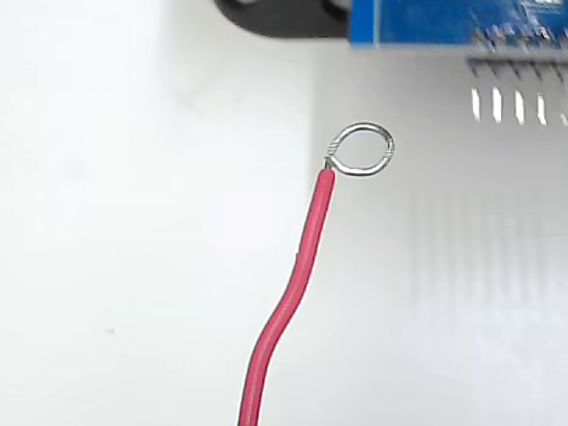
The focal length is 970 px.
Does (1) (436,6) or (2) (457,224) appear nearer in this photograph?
(1) (436,6)

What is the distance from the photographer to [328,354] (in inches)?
10.38

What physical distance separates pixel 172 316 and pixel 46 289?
0.041 meters

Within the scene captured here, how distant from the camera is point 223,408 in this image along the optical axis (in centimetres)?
26.1

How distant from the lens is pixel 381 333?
0.866 ft

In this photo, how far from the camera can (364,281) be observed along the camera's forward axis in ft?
0.888

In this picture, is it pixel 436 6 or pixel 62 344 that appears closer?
pixel 436 6

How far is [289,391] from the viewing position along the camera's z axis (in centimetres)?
26.1

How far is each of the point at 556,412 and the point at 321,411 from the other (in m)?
0.064

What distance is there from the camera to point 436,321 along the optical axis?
0.863ft

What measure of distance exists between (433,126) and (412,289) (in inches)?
2.05

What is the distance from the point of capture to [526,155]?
0.279m

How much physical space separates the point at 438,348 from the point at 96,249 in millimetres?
105

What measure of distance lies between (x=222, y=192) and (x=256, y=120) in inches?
1.00

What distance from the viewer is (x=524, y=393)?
0.252 meters

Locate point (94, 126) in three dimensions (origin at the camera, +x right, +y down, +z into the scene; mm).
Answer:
(-61, -28, 304)

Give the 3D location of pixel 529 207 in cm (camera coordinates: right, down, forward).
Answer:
(7.1, -0.2, 27.3)

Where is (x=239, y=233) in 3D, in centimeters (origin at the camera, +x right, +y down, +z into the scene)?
(-1.3, 0.6, 28.2)

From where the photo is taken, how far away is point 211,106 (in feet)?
0.985

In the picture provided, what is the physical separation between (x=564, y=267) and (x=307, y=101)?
0.306 feet
